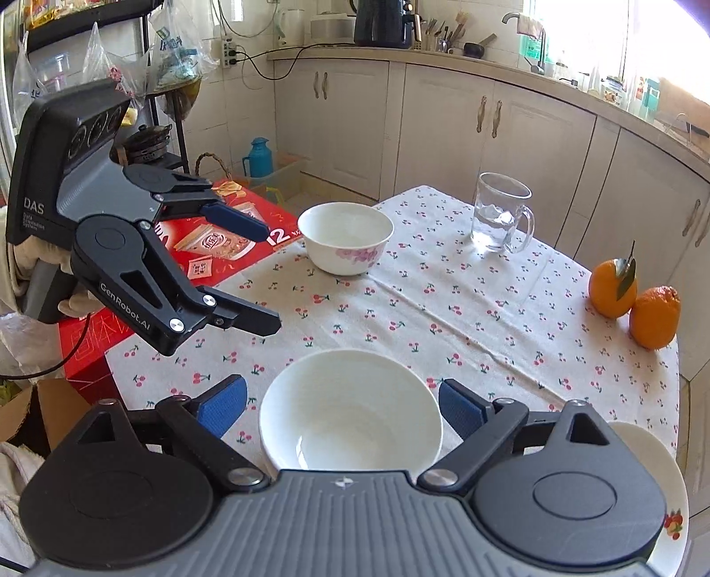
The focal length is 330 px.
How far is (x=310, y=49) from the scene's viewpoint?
1229 millimetres

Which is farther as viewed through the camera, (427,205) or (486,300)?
(427,205)

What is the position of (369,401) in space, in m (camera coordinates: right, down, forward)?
(0.017, 0.065, 0.215)

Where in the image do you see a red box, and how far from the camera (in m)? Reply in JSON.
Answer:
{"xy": [213, 249], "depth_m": 0.471}

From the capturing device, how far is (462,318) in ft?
1.14

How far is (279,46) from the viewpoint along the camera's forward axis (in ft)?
4.47

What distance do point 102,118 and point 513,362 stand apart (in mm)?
393

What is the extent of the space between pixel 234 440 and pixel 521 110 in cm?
119.4

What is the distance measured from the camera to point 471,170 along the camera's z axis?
1121 mm

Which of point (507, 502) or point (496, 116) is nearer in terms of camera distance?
point (507, 502)

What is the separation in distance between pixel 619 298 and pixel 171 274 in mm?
473

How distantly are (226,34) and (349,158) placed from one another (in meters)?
0.94

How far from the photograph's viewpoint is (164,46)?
0.75 metres

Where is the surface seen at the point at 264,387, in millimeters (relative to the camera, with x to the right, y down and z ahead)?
(-69, 72, 276)

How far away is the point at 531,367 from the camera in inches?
11.73

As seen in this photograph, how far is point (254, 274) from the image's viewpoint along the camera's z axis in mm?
388

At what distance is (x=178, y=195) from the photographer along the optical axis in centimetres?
21.5

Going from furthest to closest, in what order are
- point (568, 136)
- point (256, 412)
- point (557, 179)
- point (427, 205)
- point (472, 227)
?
point (557, 179), point (568, 136), point (427, 205), point (472, 227), point (256, 412)
